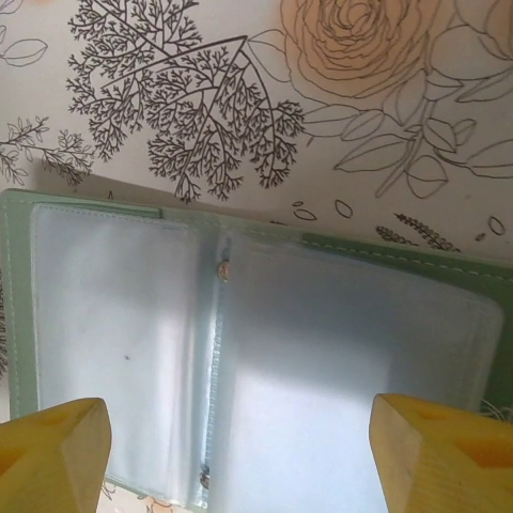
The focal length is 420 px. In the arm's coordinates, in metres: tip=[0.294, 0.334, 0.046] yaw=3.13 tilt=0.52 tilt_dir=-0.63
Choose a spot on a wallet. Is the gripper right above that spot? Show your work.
Wallet: pixel (237, 342)
Spot straight below the gripper: (282, 365)
Offset right in the image ≈ -0.014 m
Offset up in the image ≈ 0.005 m
Image right, in the arm's axes = (cos(yaw), sin(yaw)) = (cos(3.13), sin(3.13)) = (-1.000, 0.012)
Image up, in the arm's axes = (-sin(yaw), cos(yaw)) = (-0.012, -1.000)
Move = offset right × image right + offset up × image up = -0.014 × (-1.000, 0.012) + 0.005 × (-0.012, -1.000) = (0.014, -0.005) m
New position = tip + move = (0.294, 0.334) + (0.014, -0.005) = (0.308, 0.329) m
Distance to move = √(0.014² + (-0.005)²) = 0.015 m
Lined up (within 0.02 m)? 0.015 < 0.02, so yes
